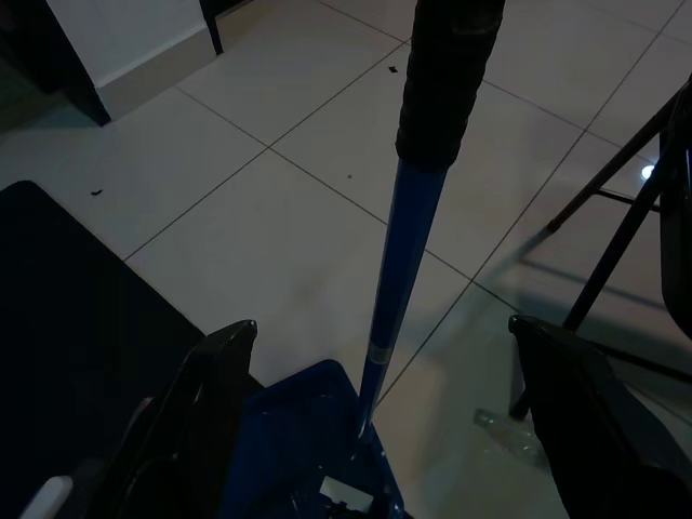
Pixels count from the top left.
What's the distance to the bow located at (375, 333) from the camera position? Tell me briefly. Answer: I can't tell, because I don't see any bow.
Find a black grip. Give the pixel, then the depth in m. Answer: (450, 76), 0.064 metres
